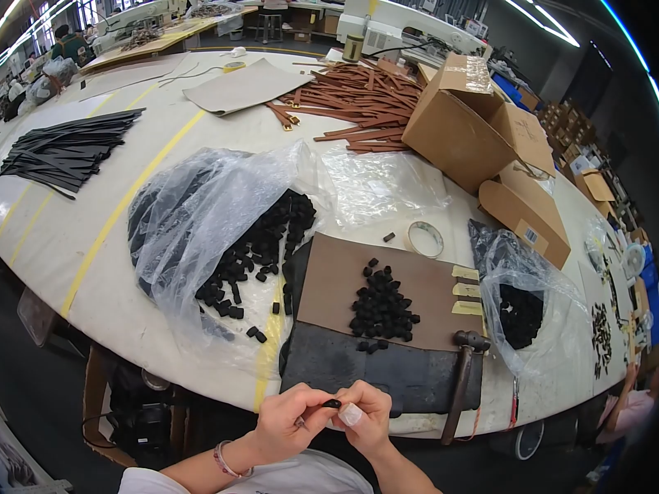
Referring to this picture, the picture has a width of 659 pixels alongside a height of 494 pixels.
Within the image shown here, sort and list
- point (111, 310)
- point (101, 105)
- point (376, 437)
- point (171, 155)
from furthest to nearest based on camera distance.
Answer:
point (101, 105) > point (171, 155) > point (111, 310) > point (376, 437)

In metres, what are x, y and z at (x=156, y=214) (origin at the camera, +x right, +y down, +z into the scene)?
(-0.278, -0.053, 0.339)

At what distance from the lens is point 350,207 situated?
47.4 cm

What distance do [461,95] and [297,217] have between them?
25.90 inches

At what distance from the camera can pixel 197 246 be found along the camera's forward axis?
0.258 metres

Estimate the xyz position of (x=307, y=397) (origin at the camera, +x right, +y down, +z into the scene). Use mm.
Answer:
(-17, 137, 202)

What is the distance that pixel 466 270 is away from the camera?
45.2 centimetres

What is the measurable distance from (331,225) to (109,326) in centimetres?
43.0

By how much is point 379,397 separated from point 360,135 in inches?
23.68

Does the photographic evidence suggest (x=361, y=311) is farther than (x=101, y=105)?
No

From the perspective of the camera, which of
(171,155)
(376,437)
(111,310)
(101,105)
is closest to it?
(376,437)

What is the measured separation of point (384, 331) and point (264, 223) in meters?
0.254

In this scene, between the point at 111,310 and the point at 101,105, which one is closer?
the point at 111,310

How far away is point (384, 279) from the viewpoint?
15.75 inches

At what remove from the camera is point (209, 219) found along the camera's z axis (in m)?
0.288

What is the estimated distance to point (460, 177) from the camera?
0.594 meters

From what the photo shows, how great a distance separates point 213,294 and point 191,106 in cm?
58.5

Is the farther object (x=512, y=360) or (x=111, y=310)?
(x=512, y=360)

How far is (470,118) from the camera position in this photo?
46.5 cm

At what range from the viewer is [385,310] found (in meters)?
0.371

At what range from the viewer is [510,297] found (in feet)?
1.582

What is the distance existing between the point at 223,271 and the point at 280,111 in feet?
1.592

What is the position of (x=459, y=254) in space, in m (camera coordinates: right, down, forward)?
(0.283, 0.016, 0.500)
